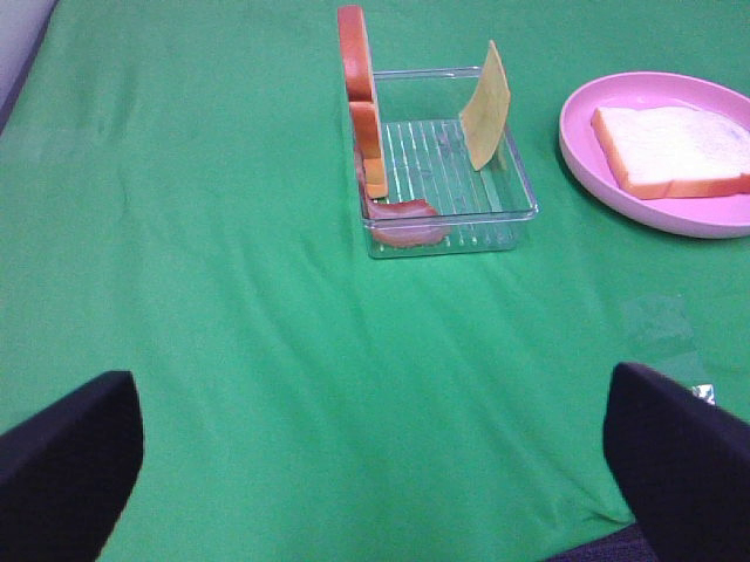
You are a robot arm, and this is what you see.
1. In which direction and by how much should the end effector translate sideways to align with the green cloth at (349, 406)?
Left 1.2 centimeters
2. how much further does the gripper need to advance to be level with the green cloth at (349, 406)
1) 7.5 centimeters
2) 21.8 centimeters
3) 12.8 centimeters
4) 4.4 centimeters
2
